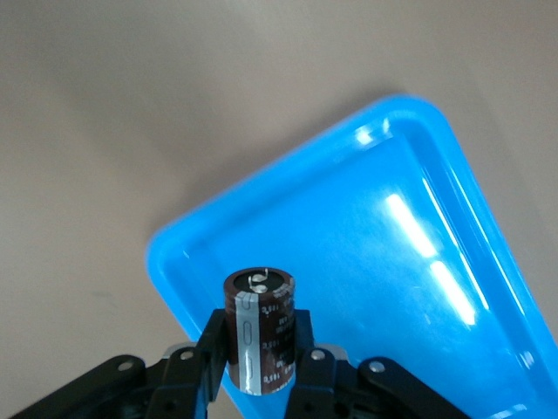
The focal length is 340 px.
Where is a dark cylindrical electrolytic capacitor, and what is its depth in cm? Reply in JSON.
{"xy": [258, 292], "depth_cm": 13.1}
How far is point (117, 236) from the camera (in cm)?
31.1
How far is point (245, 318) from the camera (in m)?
0.13
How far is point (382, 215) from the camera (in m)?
0.28
